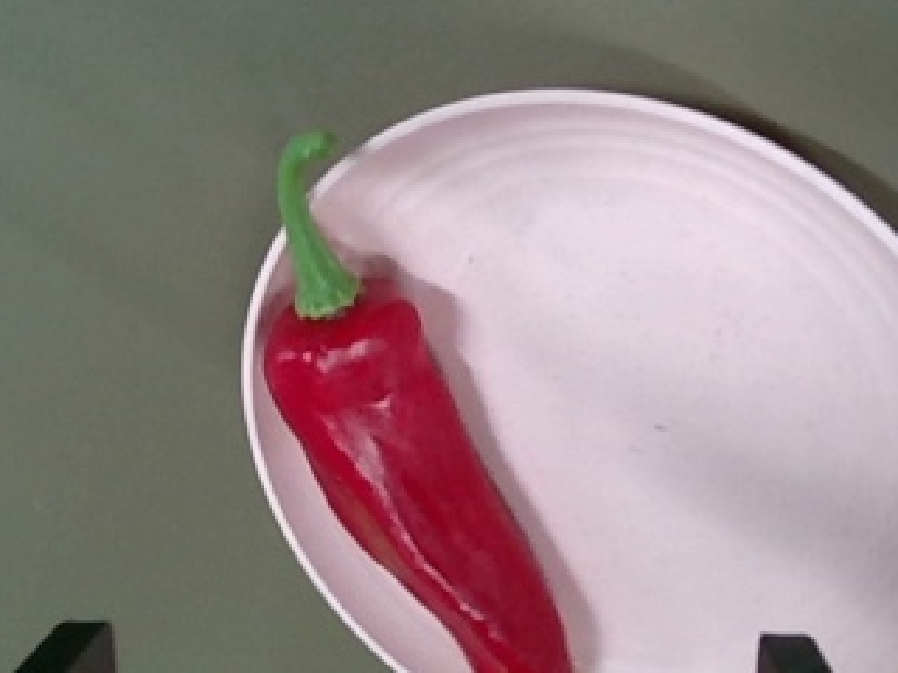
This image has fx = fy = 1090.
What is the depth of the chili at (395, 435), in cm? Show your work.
Physical size ≈ 4.0 cm
Opposite edges: (315, 474), (455, 407)
Apparent size = sqrt((455 - 315)^2 + (474 - 407)^2) = 155 px
Distance = focal length * physical size / apparent size = 1090 * 4.0 / 155 = 28.1 cm
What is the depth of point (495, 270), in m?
0.283
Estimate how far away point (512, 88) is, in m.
0.267
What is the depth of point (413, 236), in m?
0.285
